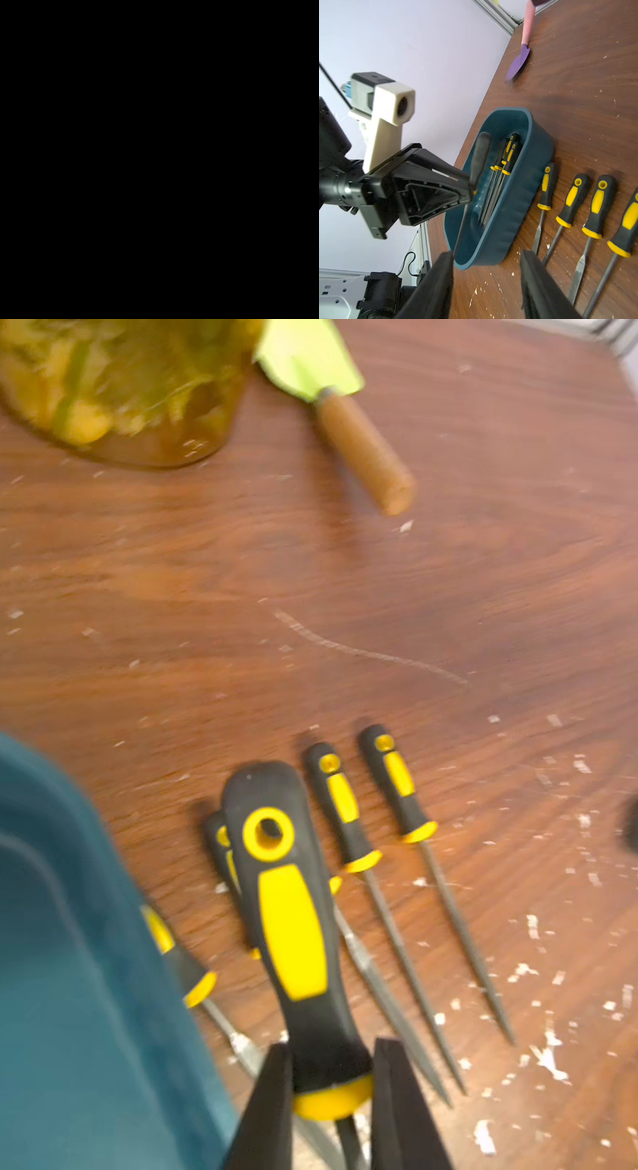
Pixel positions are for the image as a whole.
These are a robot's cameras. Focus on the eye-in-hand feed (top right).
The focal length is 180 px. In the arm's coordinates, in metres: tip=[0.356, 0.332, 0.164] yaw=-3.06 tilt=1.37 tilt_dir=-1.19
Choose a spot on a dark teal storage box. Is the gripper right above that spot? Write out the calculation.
Dark teal storage box: at (519, 220)
Going straight down, the gripper lands at: (622, 294)
Offset right in the picture ≈ -0.091 m
Offset up in the picture ≈ 0.095 m
Picture right, in the arm's axes = (cos(yaw), sin(yaw)) = (cos(-3.06), sin(-3.06)) = (-0.997, -0.082)
Picture up, in the arm's axes = (-sin(yaw), cos(yaw)) = (0.082, -0.997)
Move = offset right · picture right + offset up · picture up = -0.091 · (-0.997, -0.082) + 0.095 · (0.082, -0.997) = (0.099, -0.087) m
Target = tip + move = (0.356, 0.332) + (0.099, -0.087) = (0.455, 0.245) m
Length of the move = √(0.099² + (-0.087)²) = 0.132 m
Lined up (within 0.02 m)? 0.132 ≥ 0.02, so no
